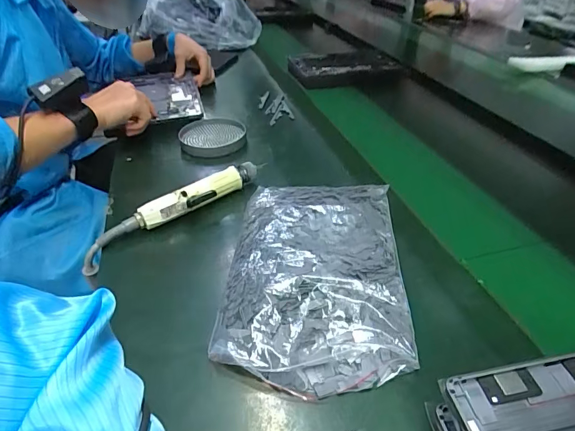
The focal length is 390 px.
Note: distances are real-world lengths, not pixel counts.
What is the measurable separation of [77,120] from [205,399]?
1.419 ft

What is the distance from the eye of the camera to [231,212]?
1.737ft

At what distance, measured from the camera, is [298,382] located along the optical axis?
322 mm

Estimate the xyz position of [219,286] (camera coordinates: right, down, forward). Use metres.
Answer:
(-0.071, 0.074, 0.401)

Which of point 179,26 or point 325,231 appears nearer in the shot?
point 325,231

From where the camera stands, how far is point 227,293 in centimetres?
38.8

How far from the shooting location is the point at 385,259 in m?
0.41

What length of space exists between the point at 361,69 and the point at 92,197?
0.69 m

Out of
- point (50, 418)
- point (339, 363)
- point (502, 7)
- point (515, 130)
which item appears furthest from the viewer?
point (502, 7)

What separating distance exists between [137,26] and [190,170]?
83.3 centimetres

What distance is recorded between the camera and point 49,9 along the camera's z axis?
64.8cm

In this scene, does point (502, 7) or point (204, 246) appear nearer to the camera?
point (204, 246)

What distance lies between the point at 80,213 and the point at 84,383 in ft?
1.80

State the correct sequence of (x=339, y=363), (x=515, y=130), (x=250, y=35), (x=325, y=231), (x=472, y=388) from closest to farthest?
1. (x=472, y=388)
2. (x=339, y=363)
3. (x=325, y=231)
4. (x=515, y=130)
5. (x=250, y=35)

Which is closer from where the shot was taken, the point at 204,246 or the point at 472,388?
the point at 472,388

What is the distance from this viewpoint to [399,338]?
343mm

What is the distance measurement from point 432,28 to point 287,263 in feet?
5.23

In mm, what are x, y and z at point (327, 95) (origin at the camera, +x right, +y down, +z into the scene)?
(96, -287, 918)

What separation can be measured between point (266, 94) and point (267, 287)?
22.83 inches

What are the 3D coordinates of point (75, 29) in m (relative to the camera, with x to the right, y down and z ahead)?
(-0.471, -0.415, 0.857)

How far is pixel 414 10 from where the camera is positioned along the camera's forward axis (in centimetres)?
172.2

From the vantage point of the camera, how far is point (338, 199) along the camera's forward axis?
0.49 meters

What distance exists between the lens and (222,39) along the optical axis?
115.5 centimetres
